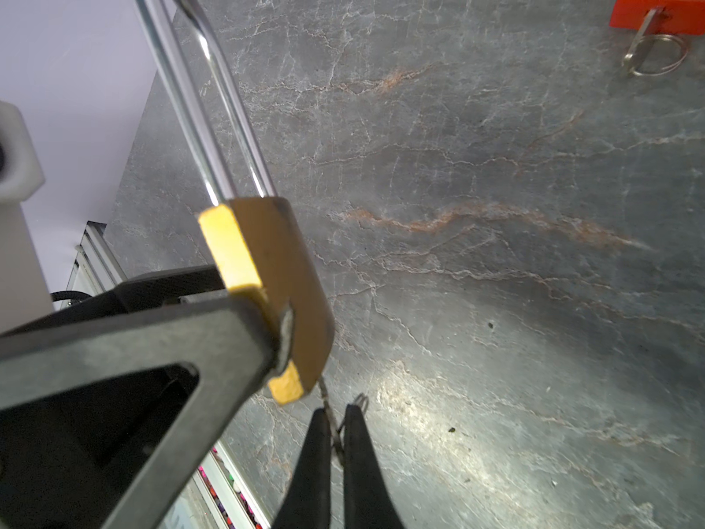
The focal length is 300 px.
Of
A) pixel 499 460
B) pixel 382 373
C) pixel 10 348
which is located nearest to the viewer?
pixel 10 348

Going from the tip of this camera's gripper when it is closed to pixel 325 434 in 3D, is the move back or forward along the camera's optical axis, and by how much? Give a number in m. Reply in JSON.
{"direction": "back", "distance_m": 0.017}

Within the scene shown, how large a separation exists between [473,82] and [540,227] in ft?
0.329

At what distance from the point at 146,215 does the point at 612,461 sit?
520 mm

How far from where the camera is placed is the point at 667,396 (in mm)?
147

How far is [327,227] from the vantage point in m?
0.248

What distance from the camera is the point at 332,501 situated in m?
0.226

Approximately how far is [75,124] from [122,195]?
115 mm

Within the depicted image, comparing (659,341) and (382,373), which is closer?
(659,341)

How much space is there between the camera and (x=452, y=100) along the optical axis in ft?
0.670

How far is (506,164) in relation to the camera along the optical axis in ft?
0.609

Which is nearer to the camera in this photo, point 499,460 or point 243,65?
point 499,460

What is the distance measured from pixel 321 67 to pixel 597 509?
33.6 centimetres

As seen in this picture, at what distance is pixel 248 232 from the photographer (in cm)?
6.4

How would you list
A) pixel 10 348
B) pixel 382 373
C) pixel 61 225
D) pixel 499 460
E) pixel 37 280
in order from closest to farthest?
pixel 10 348
pixel 37 280
pixel 499 460
pixel 382 373
pixel 61 225

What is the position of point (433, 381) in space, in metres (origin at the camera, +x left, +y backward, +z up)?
(-0.052, -0.197, -0.070)

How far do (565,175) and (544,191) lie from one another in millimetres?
12

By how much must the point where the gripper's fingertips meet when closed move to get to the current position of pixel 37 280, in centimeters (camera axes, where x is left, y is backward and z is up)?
(11.5, -1.1, 4.1)

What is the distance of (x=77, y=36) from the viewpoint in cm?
38.6

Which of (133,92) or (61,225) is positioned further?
(61,225)

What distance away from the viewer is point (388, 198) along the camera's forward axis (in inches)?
8.76

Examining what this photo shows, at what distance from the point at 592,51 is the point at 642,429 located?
183 mm

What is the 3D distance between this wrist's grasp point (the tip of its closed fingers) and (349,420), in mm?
14

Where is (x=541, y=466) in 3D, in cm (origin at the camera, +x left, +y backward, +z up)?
(-9.9, -16.7, -10.0)

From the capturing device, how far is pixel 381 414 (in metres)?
0.213

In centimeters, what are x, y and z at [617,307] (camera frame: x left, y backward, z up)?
(-13.1, -15.7, -2.0)

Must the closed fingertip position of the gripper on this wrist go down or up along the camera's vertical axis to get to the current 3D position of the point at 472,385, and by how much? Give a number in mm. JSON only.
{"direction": "down", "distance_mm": 21}
